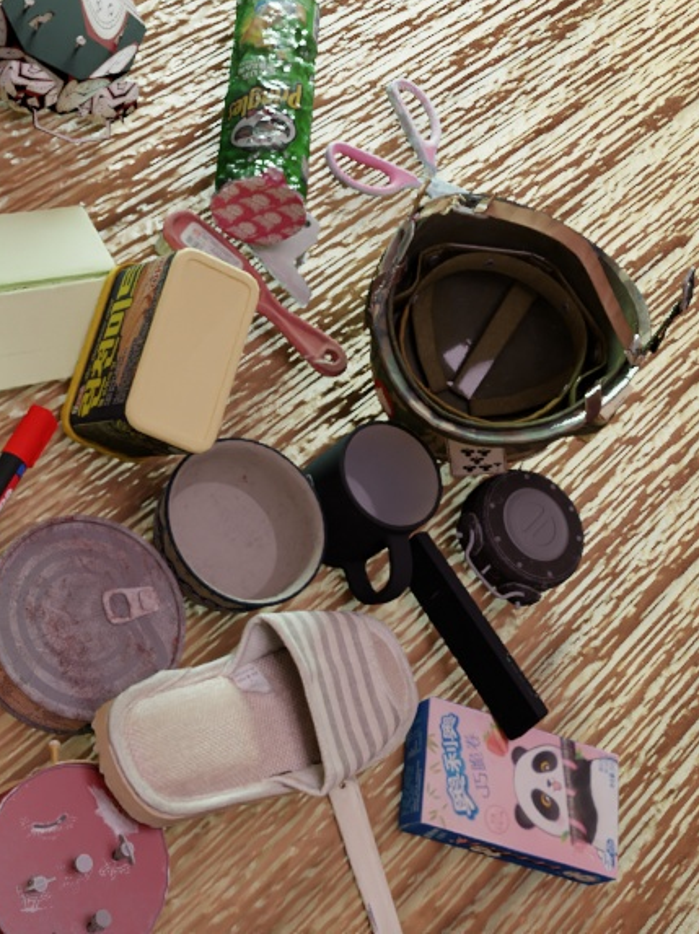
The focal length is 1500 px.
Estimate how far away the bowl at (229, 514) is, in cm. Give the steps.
Opposite edges: (239, 437), (239, 612)
True size across the view: about 11.6 cm
Size in pixels = 612 - 437 = 175 px
Depth = focal length * true size / size in pixels = 1500 * 11.6 / 175 = 99.4 cm
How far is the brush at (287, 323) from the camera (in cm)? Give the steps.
Opposite edges: (165, 219), (346, 365)
True size across the view: about 17.1 cm
Size in pixels = sqrt((346 - 165)^2 + (365 - 219)^2) = 233 px
Depth = focal length * true size / size in pixels = 1500 * 17.1 / 233 = 110.1 cm
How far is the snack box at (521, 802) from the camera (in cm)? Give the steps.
Opposite edges: (404, 759), (618, 821)
True size across the view: about 15.1 cm
Size in pixels = sqrt((618 - 404)^2 + (821 - 759)^2) = 223 px
Depth = focal length * true size / size in pixels = 1500 * 15.1 / 223 = 101.6 cm
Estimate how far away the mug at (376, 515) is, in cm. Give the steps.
Opposite edges: (376, 421), (374, 604)
True size across the view: about 12.5 cm
Size in pixels = sqrt((376 - 374)^2 + (604 - 421)^2) = 183 px
Depth = focal length * true size / size in pixels = 1500 * 12.5 / 183 = 102.5 cm
